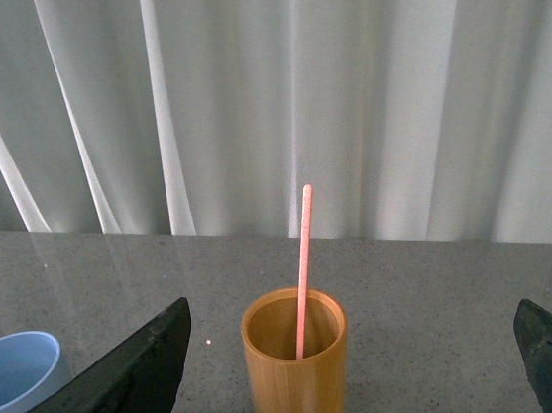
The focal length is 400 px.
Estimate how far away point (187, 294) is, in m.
0.55
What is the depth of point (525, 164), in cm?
59.2
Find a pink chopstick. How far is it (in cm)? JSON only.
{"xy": [306, 211], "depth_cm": 32.9}
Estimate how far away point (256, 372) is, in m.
0.30
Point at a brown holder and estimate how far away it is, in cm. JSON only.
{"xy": [297, 393], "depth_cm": 29.4}
